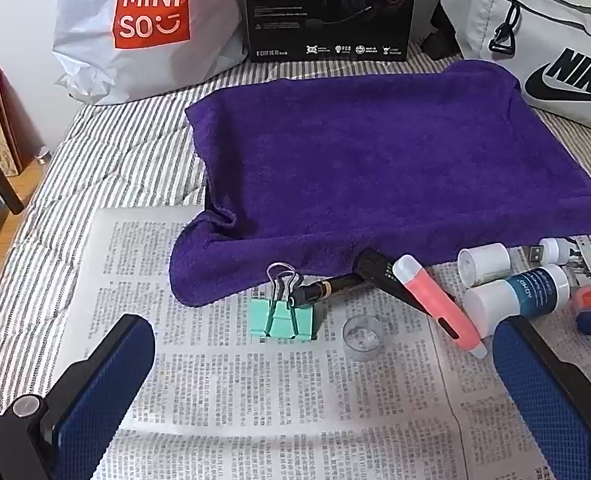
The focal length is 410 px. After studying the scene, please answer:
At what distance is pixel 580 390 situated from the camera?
68 mm

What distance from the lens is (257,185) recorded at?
35.0 cm

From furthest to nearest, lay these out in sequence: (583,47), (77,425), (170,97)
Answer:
(170,97)
(583,47)
(77,425)

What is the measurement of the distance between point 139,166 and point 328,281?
0.238m

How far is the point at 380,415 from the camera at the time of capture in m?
0.228

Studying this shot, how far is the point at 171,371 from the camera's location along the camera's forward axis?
25.5 cm

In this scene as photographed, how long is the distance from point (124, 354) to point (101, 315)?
21.4 cm

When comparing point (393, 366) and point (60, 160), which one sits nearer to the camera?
point (393, 366)

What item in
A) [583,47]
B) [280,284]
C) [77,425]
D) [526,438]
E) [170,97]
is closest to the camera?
[77,425]

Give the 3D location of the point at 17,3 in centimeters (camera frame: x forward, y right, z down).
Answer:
(46.9, -47.4, -37.2)

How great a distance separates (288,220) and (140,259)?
0.407ft

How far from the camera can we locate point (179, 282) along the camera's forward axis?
278 millimetres

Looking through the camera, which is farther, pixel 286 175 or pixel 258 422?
pixel 286 175

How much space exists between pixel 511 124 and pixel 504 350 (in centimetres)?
36.8

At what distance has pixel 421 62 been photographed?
1.618 ft

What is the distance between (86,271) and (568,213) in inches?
15.82

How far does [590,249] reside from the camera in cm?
29.2

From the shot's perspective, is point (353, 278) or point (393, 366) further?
point (353, 278)

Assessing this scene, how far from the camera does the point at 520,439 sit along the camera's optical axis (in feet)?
0.671

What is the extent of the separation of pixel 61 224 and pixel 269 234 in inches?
8.00

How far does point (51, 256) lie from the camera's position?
320 mm

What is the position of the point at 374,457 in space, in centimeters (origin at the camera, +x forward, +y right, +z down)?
(21.0, 4.4, 12.8)

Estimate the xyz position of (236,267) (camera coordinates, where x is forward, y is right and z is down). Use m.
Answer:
(0.277, -0.040, 0.019)
